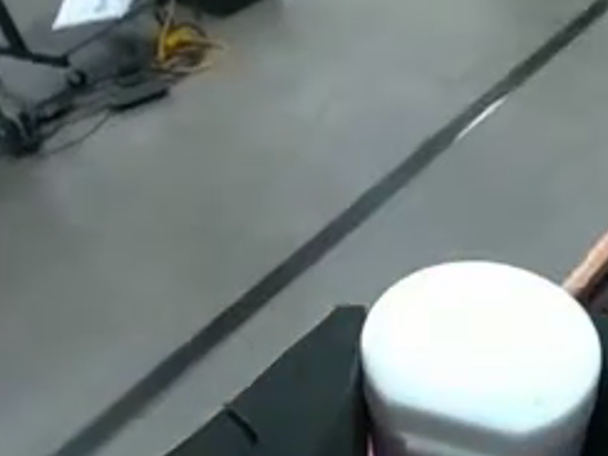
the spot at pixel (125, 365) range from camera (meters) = 1.82
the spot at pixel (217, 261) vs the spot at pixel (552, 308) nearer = spot at pixel (552, 308)
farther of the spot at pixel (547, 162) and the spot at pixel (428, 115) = spot at pixel (428, 115)
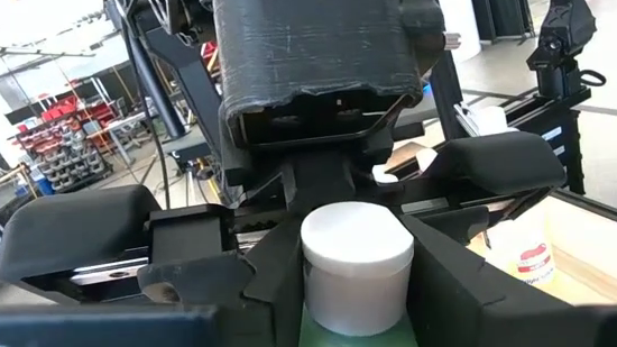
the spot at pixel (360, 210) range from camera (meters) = 0.10
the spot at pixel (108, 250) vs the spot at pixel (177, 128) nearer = spot at pixel (108, 250)
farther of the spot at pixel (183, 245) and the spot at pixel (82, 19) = spot at pixel (82, 19)
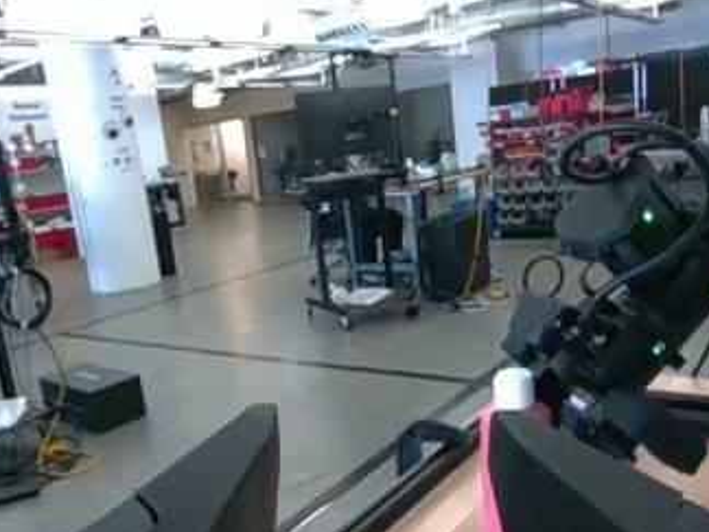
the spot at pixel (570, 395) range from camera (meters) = 0.51
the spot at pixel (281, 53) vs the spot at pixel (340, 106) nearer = spot at pixel (340, 106)
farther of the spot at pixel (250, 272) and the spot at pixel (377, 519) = spot at pixel (250, 272)
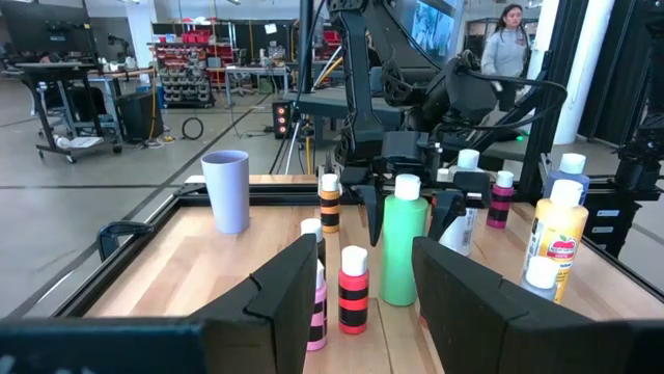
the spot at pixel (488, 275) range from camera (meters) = 0.08
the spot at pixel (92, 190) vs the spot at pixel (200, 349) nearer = spot at pixel (200, 349)
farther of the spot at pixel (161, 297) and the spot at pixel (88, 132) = spot at pixel (88, 132)
